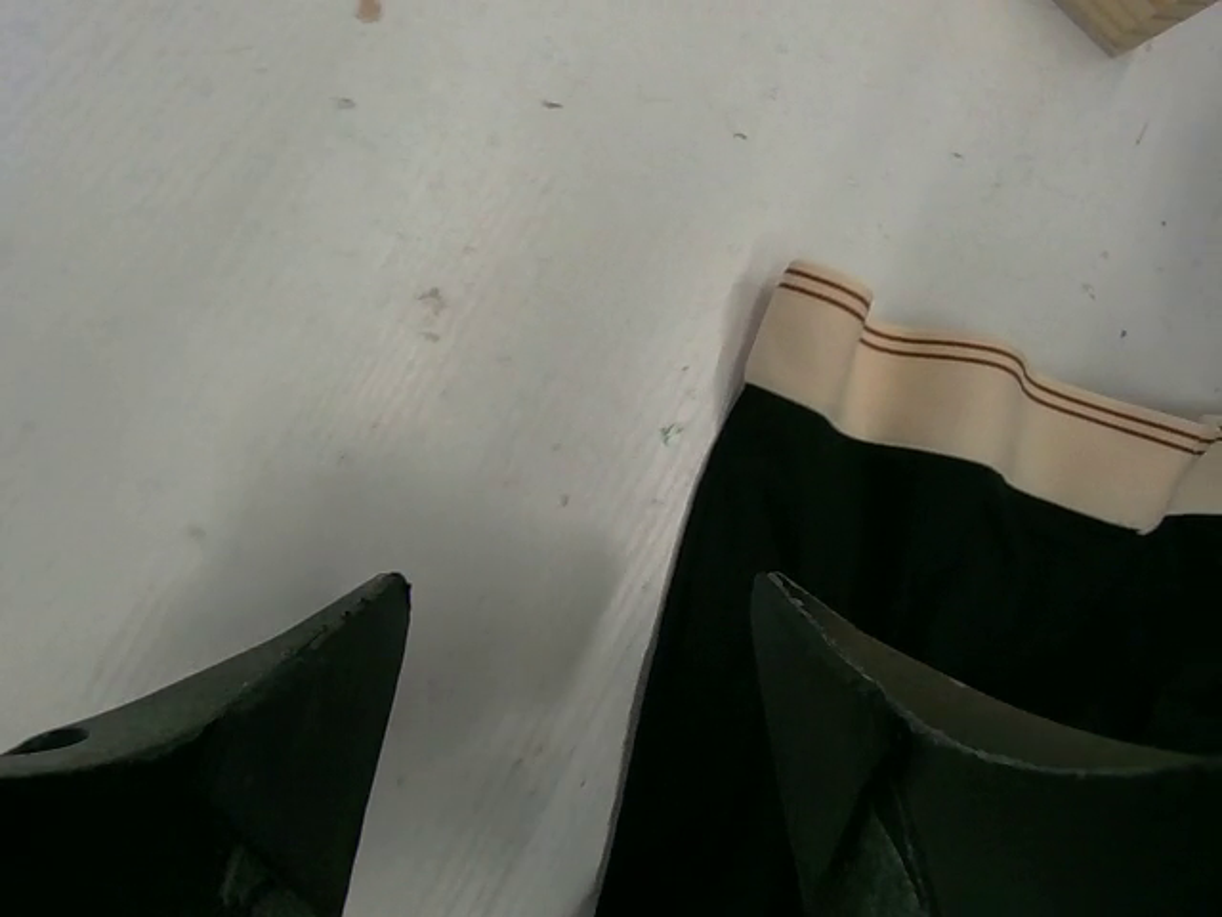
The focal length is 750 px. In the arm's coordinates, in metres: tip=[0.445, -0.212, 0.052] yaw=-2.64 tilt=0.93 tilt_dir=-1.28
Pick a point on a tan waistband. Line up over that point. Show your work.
Tan waistband: at (957, 396)
Spot straight below the gripper: (545, 571)
Error right in the image ≈ 0.119 m
Error up in the image ≈ 0.049 m
Image right, in the arm's axes = (cos(yaw), sin(yaw)) = (cos(-2.64), sin(-2.64)) = (-0.877, -0.481)
Image up, in the arm's axes = (-sin(yaw), cos(yaw)) = (0.481, -0.877)
Move = error right × image right + error up × image up = 0.119 × (-0.877, -0.481) + 0.049 × (0.481, -0.877) = (-0.081, -0.100) m
Goal = tip + move = (0.445, -0.212) + (-0.081, -0.100) = (0.364, -0.312) m
Length of the move = √((-0.081)² + (-0.100)²) = 0.129 m
Already lined up (within 0.02 m)? 0.129 ≥ 0.02, so no
